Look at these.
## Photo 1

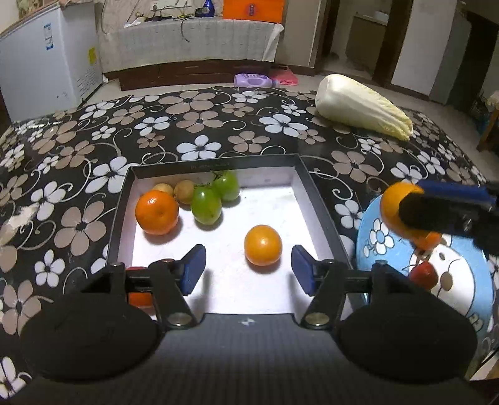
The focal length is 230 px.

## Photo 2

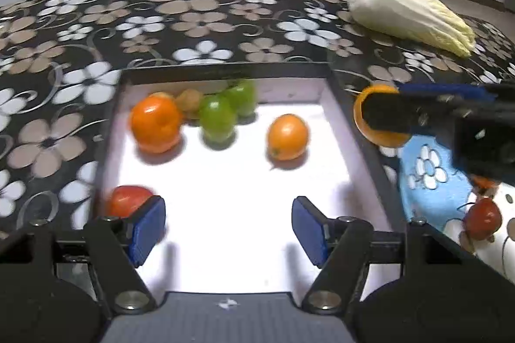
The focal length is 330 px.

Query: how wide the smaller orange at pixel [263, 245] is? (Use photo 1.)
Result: ~29 mm
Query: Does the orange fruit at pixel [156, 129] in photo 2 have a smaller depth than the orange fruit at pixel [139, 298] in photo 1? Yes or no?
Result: no
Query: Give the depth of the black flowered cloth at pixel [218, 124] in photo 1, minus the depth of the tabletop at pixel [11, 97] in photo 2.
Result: 65 mm
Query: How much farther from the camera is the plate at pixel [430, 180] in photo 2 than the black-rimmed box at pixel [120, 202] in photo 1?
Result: 44 mm
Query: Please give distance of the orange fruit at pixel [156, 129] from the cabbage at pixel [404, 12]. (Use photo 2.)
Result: ~342 mm
